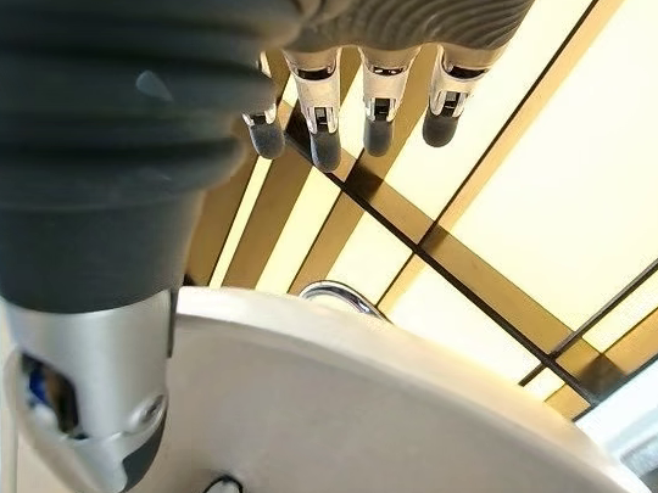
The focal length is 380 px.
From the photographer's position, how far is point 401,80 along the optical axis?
0.505ft

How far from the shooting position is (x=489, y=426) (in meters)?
0.101

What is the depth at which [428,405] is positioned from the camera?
0.131 m

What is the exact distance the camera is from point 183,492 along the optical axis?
0.181 m

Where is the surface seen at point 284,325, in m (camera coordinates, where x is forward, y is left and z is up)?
(0.109, 0.013, -0.023)

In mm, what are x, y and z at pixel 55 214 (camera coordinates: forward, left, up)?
(49, 35, 4)

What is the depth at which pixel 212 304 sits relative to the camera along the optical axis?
11.3cm

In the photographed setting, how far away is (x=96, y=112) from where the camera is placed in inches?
1.83

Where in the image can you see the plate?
(384,429)

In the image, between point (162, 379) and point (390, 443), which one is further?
point (390, 443)

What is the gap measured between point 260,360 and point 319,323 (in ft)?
0.123

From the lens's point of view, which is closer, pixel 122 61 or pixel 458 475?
pixel 122 61

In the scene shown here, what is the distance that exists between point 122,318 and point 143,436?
28mm

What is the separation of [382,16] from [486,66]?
60 mm

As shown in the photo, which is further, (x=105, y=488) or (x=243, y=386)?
(x=243, y=386)

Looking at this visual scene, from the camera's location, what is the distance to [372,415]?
0.495ft

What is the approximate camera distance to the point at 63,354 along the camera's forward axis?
2.39 inches

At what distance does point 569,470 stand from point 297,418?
0.095 m
